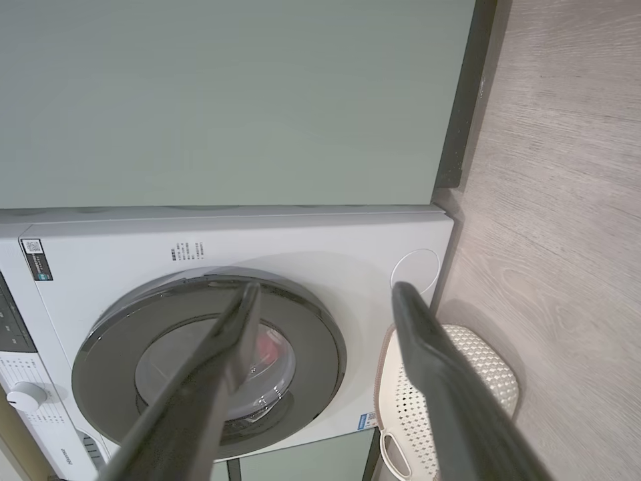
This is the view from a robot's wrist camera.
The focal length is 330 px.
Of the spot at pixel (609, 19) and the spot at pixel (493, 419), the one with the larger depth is the spot at pixel (609, 19).
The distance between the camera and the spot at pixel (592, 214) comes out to 431 mm.
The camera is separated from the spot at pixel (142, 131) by 464 mm.
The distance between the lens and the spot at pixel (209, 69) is 458 mm.
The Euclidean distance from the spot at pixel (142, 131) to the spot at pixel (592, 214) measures 626 mm.
